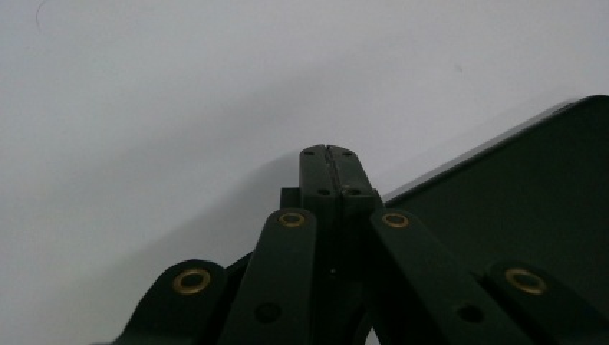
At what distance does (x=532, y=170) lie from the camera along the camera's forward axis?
109mm

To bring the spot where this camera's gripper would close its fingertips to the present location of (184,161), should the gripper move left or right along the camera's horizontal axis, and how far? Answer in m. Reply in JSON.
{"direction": "left", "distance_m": 0.053}

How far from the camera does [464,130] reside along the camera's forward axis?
0.422ft

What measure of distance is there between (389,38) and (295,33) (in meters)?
0.043

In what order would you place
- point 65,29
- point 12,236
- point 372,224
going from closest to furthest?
point 372,224 → point 12,236 → point 65,29

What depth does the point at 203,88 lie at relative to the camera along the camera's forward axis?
12.2cm

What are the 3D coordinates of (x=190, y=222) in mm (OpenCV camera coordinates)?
(-39, 17, 106)

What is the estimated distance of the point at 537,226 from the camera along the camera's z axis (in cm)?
10.3

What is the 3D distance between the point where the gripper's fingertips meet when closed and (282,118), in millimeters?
31

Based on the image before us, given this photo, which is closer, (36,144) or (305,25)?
(36,144)

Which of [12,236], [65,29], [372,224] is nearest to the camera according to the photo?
[372,224]

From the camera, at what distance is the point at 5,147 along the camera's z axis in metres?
0.107

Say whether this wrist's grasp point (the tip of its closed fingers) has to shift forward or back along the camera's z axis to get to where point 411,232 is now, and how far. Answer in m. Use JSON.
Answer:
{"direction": "back", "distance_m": 0.043}

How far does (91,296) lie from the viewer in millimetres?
96

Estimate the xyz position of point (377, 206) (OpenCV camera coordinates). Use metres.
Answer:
(0.019, 0.009, 0.082)

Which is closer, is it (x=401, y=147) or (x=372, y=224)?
(x=372, y=224)

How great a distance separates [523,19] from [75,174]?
8.11 inches

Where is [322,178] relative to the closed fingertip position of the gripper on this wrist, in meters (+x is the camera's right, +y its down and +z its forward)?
(-0.005, 0.000, -0.025)

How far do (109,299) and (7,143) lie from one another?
0.067 meters

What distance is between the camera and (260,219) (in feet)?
0.357

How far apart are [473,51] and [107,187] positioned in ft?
0.530

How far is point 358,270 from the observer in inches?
3.21

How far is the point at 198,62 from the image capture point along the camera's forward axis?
125 millimetres

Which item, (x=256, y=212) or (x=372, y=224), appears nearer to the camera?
(x=372, y=224)

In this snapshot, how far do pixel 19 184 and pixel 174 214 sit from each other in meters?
0.052

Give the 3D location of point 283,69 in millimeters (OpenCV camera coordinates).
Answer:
(-9, -42, 128)

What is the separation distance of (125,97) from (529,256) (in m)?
0.153
